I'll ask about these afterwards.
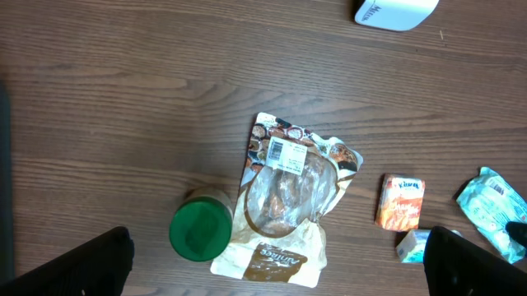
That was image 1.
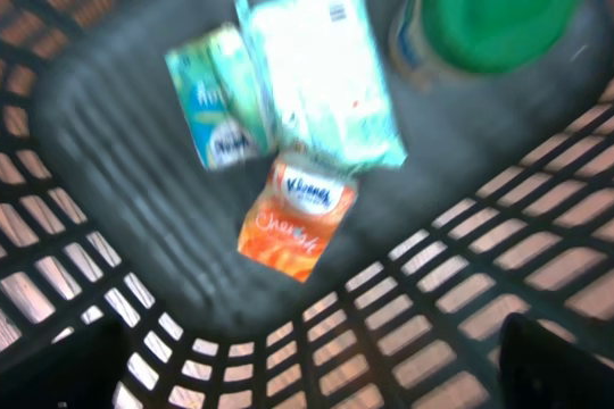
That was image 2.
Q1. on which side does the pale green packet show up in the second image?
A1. Left

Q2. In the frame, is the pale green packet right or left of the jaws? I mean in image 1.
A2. Right

